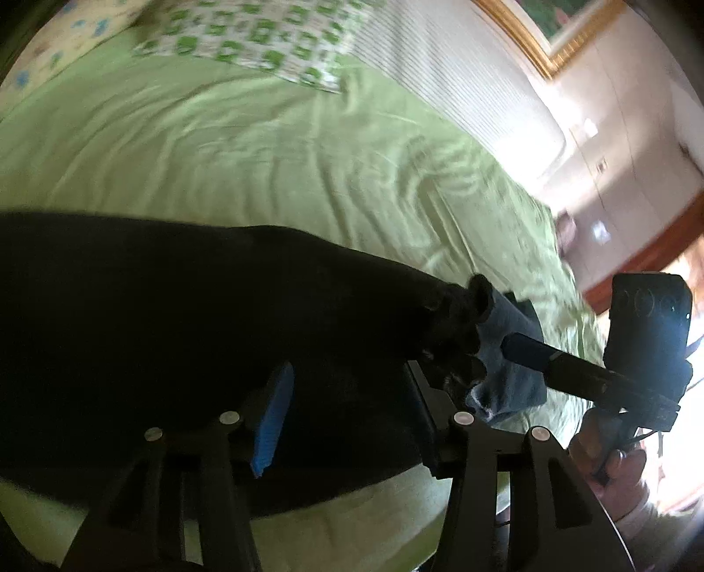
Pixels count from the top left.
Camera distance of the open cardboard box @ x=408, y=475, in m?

not found

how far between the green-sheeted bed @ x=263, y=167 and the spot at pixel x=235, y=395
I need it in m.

0.185 m

